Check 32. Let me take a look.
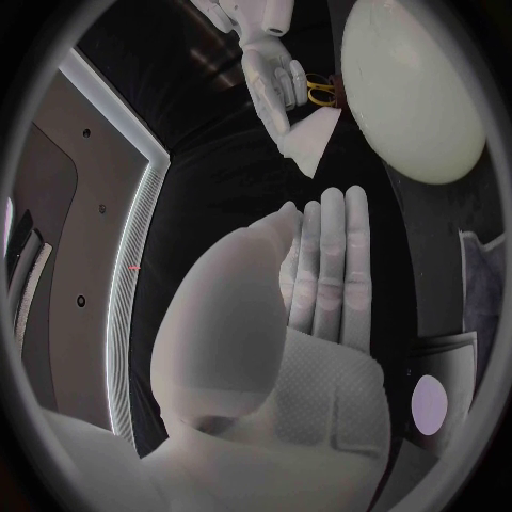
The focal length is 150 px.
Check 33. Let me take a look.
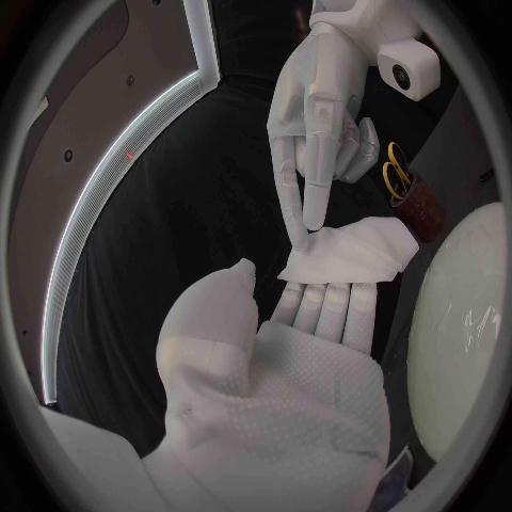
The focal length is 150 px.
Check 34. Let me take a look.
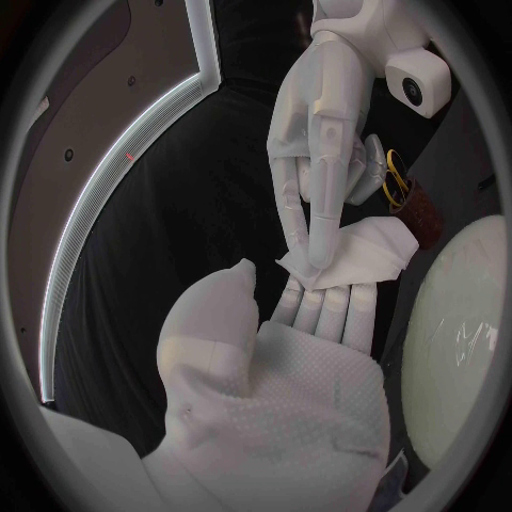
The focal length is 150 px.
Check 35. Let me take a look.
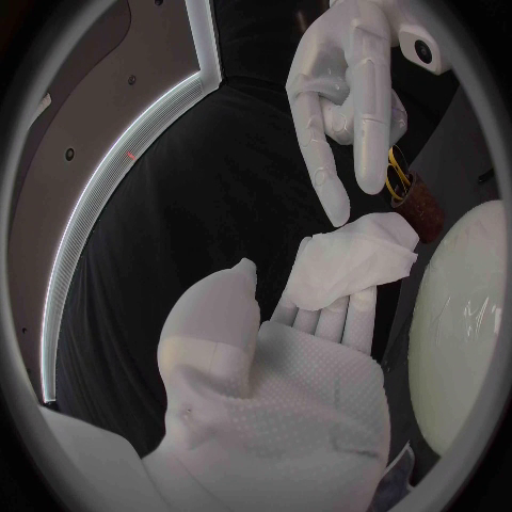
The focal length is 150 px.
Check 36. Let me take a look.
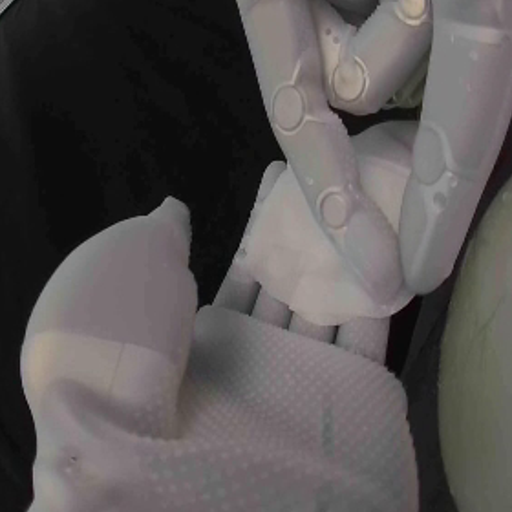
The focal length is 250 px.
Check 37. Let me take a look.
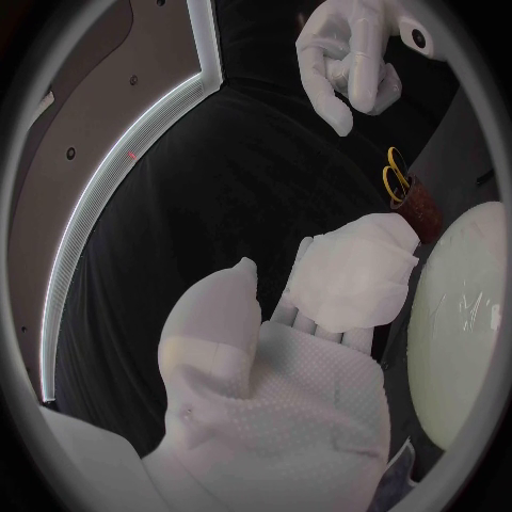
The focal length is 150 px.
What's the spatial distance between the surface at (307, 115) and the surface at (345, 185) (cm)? 48.3
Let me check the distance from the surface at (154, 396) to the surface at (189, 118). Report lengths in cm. 152.1
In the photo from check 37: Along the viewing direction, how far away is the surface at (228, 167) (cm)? 73.4
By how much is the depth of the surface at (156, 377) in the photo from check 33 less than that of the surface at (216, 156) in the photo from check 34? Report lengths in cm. 27.1
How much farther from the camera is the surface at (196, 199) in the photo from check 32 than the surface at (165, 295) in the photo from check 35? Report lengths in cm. 33.7
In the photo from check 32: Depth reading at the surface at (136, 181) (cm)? 94.1
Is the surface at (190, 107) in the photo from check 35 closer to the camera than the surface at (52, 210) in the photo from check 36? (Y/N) N
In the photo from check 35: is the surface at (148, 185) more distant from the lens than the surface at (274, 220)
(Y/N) Y
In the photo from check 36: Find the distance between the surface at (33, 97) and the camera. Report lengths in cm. 50.0
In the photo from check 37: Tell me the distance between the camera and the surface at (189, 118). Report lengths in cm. 91.2
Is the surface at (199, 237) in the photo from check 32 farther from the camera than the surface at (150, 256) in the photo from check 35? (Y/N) Y
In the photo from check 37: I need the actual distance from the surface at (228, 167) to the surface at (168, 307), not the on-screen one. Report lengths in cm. 64.5
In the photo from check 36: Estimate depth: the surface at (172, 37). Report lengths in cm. 60.5
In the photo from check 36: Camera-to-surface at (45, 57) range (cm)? 51.4
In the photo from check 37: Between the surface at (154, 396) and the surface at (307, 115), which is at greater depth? surface at (307, 115)
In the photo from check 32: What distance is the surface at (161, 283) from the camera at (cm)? 88.4
